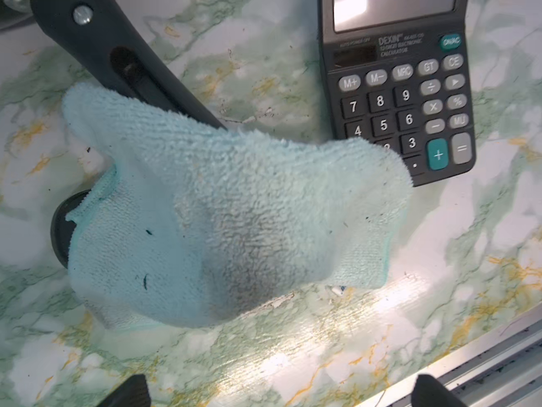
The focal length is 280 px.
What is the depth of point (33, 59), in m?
0.204
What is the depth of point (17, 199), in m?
0.204
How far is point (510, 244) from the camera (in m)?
0.248
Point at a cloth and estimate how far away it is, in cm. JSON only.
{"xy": [219, 217], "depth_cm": 9.4}
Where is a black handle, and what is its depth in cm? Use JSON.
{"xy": [103, 42], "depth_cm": 12.6}
